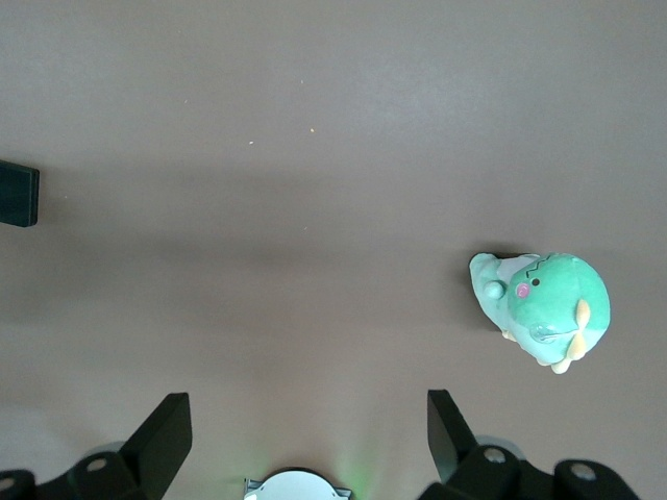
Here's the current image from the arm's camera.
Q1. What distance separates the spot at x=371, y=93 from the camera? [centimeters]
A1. 52.1 centimeters.

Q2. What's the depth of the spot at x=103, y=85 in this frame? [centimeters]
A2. 52.1 centimeters.

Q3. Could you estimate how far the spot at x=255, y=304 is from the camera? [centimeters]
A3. 61.0 centimeters.

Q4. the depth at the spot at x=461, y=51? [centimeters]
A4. 50.5 centimeters.

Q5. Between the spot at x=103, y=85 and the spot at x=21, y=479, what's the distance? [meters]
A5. 0.553 meters.

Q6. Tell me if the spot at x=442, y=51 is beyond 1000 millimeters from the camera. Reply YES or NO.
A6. NO.

